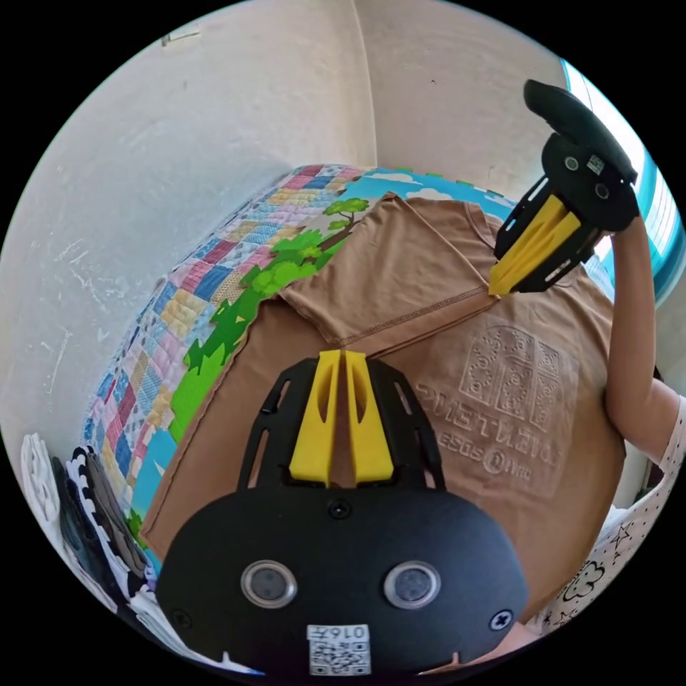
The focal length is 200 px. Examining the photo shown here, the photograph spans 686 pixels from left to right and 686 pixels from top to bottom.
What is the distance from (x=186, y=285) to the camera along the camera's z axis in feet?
1.086

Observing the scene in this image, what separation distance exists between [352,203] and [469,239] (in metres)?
0.228

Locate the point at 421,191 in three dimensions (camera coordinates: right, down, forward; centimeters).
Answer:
(15.9, -33.0, 32.1)

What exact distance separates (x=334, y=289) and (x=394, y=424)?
0.194m

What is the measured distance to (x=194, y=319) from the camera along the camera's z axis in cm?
28.2

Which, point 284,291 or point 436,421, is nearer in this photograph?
point 436,421

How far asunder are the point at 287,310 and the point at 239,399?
11.9cm

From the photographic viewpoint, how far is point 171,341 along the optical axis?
277 mm

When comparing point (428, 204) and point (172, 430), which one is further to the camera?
point (428, 204)

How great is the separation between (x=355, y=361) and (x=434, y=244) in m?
0.245

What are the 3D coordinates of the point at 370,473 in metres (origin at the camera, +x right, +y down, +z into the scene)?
(0.009, 0.042, 0.060)

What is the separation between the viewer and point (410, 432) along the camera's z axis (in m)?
0.072

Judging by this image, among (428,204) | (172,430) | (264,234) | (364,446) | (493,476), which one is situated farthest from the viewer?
(264,234)

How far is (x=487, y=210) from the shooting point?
283 millimetres

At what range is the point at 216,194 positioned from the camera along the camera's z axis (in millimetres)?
377

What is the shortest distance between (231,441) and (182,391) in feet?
0.395

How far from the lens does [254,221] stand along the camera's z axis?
0.394m

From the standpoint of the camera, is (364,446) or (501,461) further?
(501,461)

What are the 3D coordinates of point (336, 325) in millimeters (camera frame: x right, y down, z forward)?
(-9, -26, 215)

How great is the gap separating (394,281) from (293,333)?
0.453 ft

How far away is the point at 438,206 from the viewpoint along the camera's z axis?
0.283 metres

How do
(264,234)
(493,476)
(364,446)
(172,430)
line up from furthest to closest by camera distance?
(264,234), (172,430), (493,476), (364,446)

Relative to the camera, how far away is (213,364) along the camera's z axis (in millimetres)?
230
